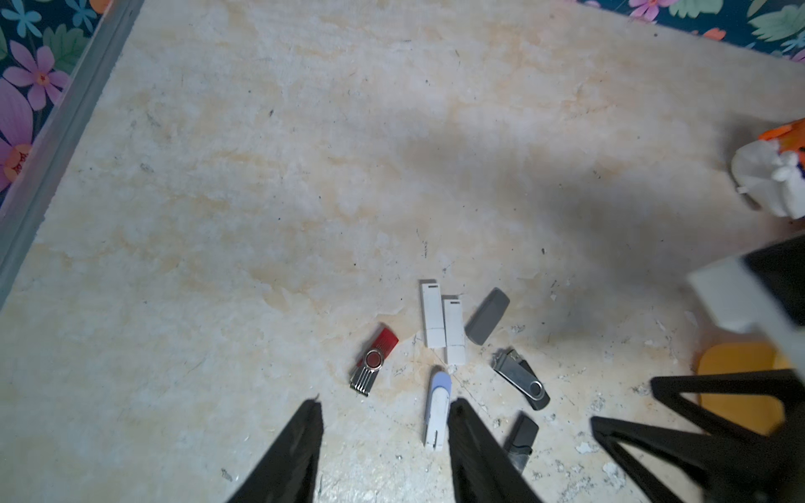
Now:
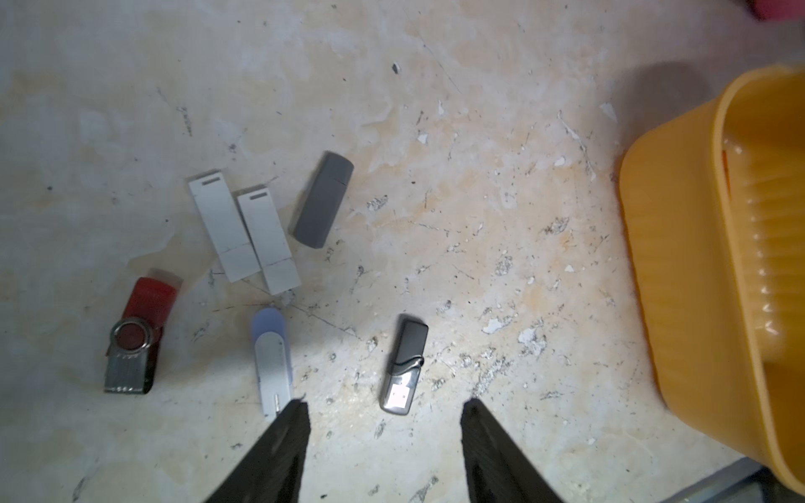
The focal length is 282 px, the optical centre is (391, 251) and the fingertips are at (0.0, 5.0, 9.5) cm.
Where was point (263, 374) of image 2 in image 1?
[433, 415]
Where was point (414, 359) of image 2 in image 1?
[525, 447]
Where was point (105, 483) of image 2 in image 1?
[326, 445]
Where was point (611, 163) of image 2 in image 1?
[691, 356]
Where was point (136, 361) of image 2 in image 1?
[371, 374]
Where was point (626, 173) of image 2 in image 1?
[704, 367]
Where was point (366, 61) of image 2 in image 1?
[527, 243]
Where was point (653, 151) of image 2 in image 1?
[727, 361]
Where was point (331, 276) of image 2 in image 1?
[480, 366]
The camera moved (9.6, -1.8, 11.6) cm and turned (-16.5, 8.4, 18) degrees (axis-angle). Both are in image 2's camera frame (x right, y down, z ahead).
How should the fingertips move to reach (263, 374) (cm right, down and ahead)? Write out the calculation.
Same point in image 1: (433, 415)
Lens distortion: small
Corrected for the turn = (433, 415) rotated by (16.5, -8.4, -18) degrees = (420, 307)
Disparity in x = 420 - 263 = 157 px
Pixels from centre = 420 - 391 = 29 px
Depth = (focal length · move right - pixels from centre · move ahead) / disparity = (282 · 9.6 - 29 · 11.6) / 157 = (2707.2 - 336.4) / 157 = 2370.8 / 157 = 15.1 cm
Right of the camera ≈ -6.8 cm
Down from the camera ≈ 6.1 cm
Offset = (right, down, depth) - fingertips = (-6.8, 6.1, 15.1) - (0.0, 5.0, 9.5) = (-6.8, 1.1, 5.6) cm
Is that point where the fingertips would close? no
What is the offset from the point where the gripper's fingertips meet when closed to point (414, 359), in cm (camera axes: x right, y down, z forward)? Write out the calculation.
Same point in image 1: (525, 447)
Lens distortion: small
Corrected for the turn = (525, 447) rotated by (16.5, -8.4, -18) degrees = (498, 303)
Disparity in x = 498 - 414 = 84 px
Pixels from centre = 498 - 391 = 107 px
Depth = (focal length · move right - pixels from centre · move ahead) / disparity = (282 · 9.6 - 107 · 11.6) / 84 = (2707.2 - 1241.2) / 84 = 1466 / 84 = 17.5 cm
Right of the camera ≈ 1.4 cm
Down from the camera ≈ 6.3 cm
Offset = (right, down, depth) - fingertips = (1.4, 6.3, 17.5) - (0.0, 5.0, 9.5) = (1.4, 1.3, 8.0) cm
Is that point where the fingertips would close? no
